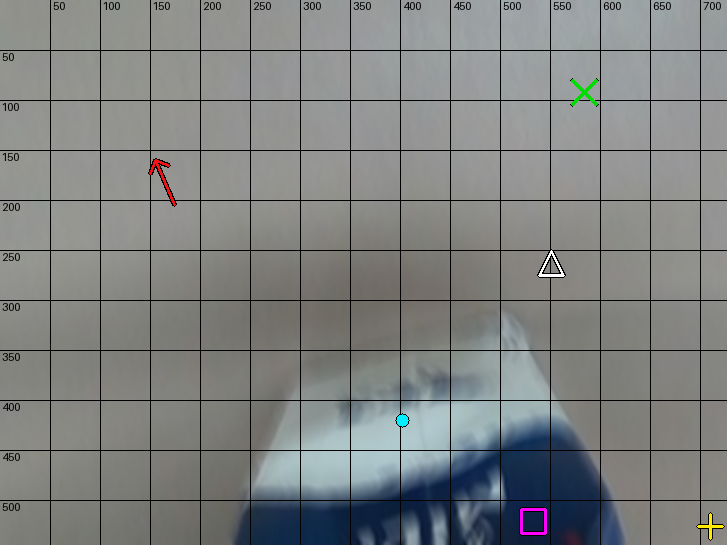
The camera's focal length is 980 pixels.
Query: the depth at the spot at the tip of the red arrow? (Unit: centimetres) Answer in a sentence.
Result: The spot at the tip of the red arrow sits about 30.0 cm away.
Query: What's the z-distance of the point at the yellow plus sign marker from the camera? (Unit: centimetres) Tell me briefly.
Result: 30.1 cm, roughly.
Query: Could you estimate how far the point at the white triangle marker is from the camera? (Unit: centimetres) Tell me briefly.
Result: Roughly 29.4 cm from the viewpoint.
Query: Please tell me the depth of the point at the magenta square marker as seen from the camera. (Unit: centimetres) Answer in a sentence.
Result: I'd say 13.4 cm.
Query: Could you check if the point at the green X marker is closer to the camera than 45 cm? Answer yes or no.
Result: yes
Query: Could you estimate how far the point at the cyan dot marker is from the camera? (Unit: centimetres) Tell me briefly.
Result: Around 17.6 cm.
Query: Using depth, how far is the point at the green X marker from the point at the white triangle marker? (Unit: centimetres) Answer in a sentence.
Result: They're about 5.1 cm apart.
